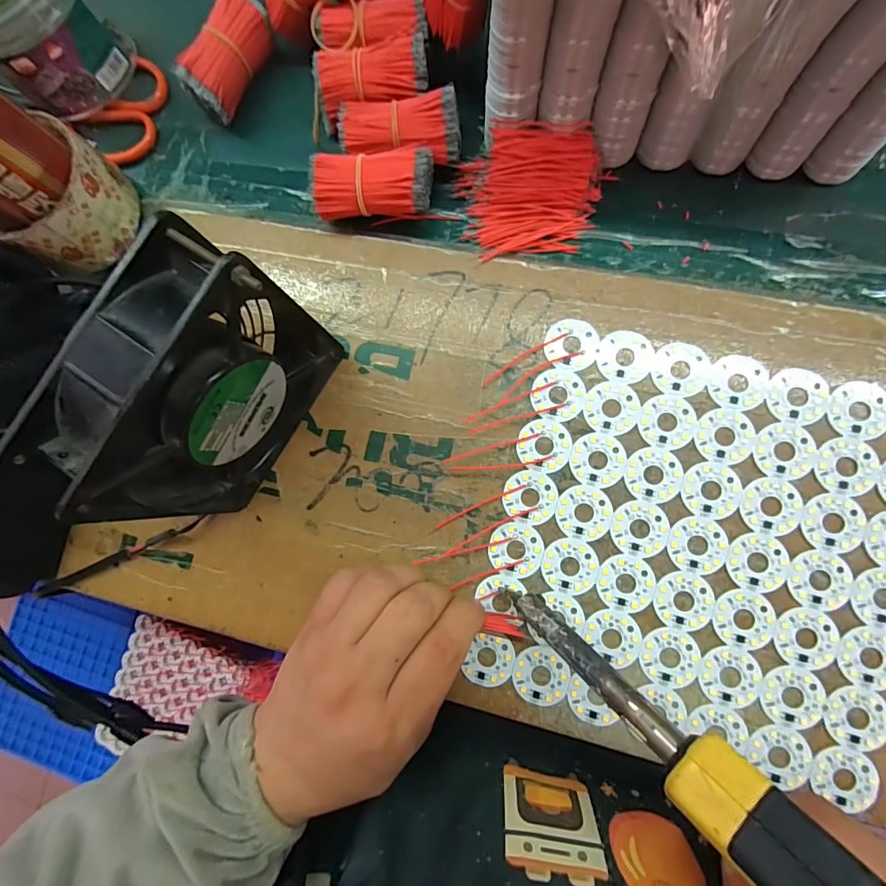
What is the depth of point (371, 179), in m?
0.26
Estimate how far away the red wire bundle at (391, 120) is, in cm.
27.3
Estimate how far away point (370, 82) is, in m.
0.26
